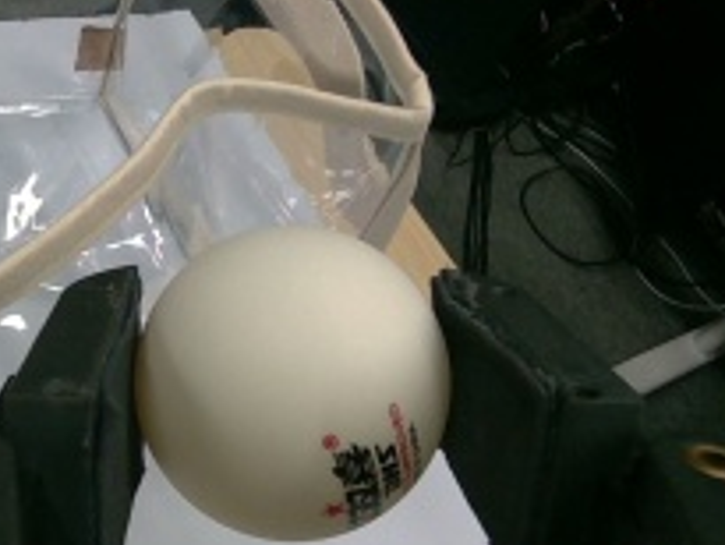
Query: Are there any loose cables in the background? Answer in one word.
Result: Yes
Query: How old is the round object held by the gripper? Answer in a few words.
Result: Can't tell from the photo.
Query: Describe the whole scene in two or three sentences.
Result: A dark two-fingered gripper holds an off-white ball with black and red printing on it. Behind it are a clear plastic item with beige edging, some white material and a light wooden surface. Dark cables lie on the floor to the right.
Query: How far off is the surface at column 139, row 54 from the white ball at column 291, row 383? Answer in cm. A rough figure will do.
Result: around 40 cm
